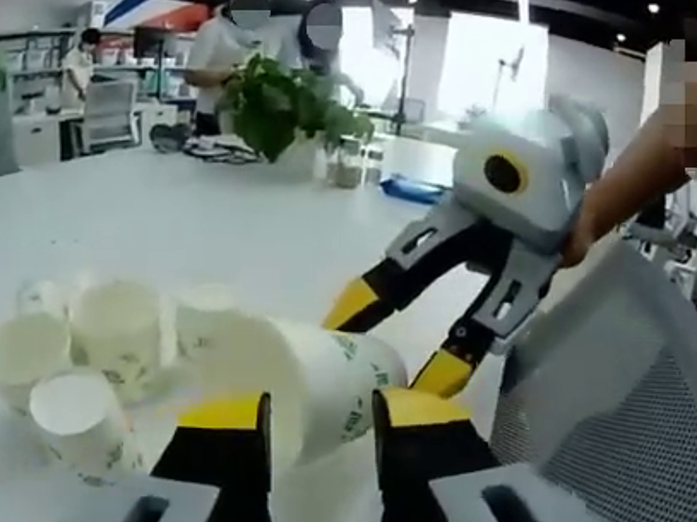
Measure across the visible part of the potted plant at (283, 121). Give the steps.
Actual size ≈ 25.5 cm
Edges: (253, 149), (330, 79)
Size in the image = √((330 - 253)² + (149 - 79)²) = 104 px
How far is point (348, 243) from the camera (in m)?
0.58
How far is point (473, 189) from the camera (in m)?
0.20
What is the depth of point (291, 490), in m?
0.20
